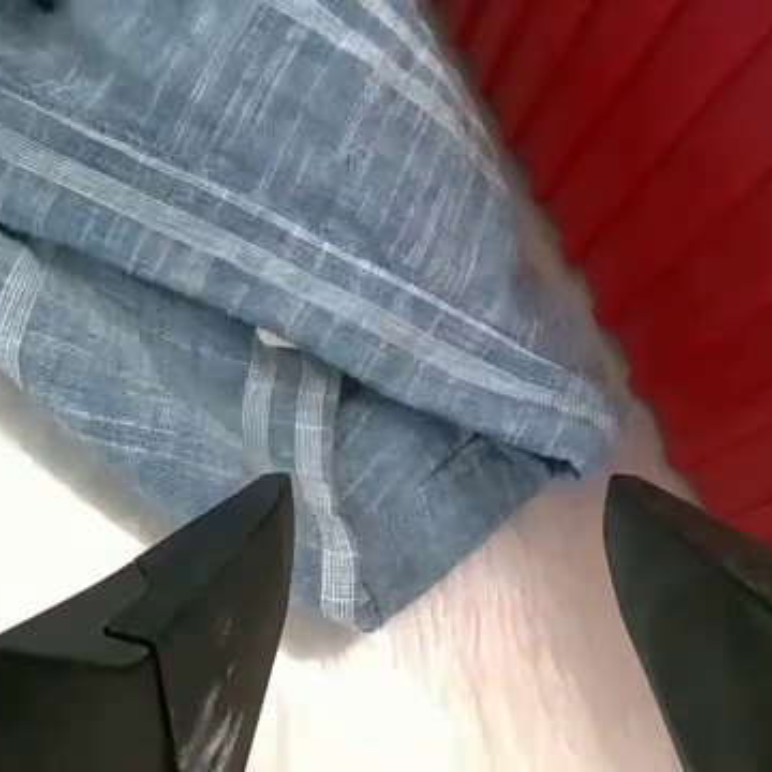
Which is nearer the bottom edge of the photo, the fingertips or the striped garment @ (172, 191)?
the fingertips
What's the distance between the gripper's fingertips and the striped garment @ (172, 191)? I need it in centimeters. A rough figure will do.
about 13 cm
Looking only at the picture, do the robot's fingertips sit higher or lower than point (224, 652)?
higher
